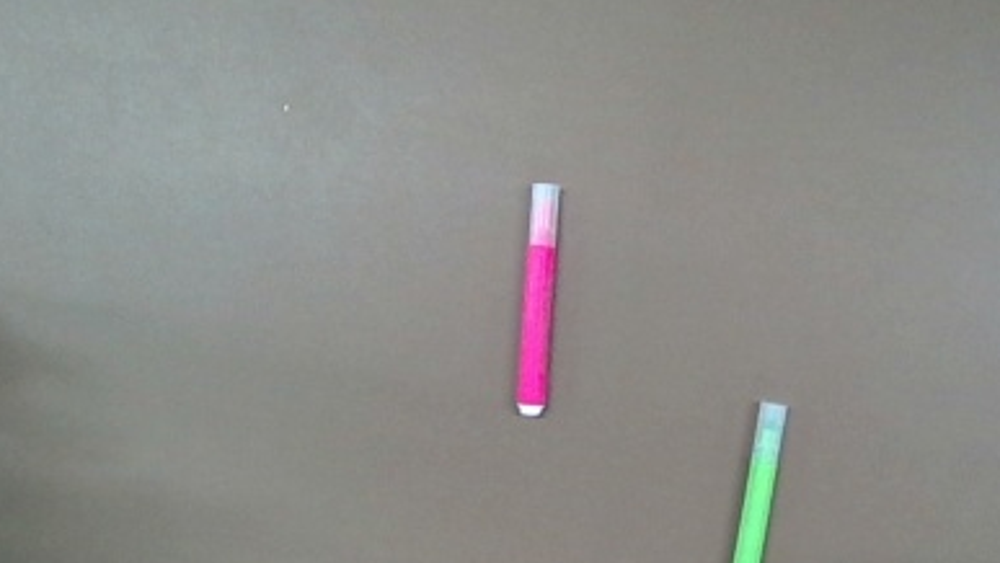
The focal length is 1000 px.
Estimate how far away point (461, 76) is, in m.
0.572
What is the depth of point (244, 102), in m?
0.572
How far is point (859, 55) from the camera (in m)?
0.574
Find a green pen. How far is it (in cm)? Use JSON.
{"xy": [773, 417], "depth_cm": 58.4}
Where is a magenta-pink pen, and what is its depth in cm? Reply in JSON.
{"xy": [543, 192], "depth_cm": 57.2}
